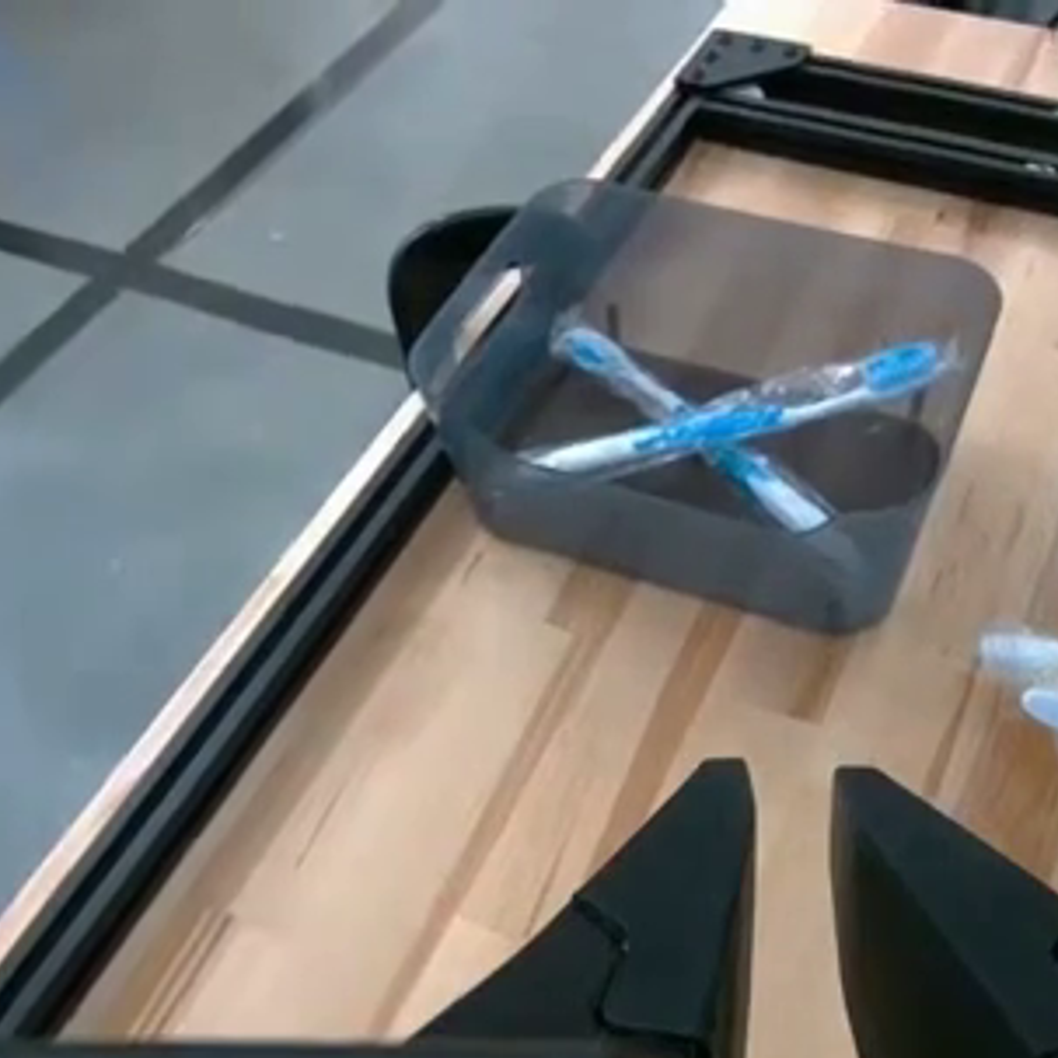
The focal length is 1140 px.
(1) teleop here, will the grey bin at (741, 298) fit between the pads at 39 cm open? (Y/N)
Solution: Y
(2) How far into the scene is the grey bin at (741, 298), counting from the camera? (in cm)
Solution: 48.7 cm
